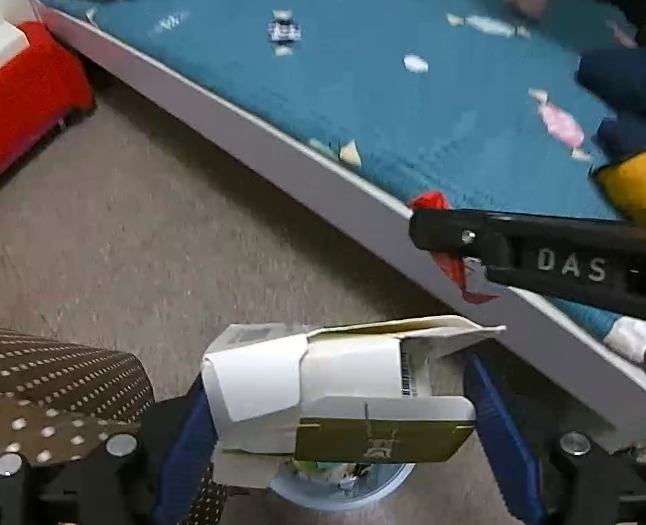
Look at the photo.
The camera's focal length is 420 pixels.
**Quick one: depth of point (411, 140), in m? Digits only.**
0.523

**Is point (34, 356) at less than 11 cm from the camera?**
no

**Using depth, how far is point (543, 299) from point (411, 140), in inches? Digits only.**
10.3

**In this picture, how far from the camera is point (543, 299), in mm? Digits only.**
442

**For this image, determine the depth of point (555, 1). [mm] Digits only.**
796

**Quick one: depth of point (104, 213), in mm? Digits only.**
1002

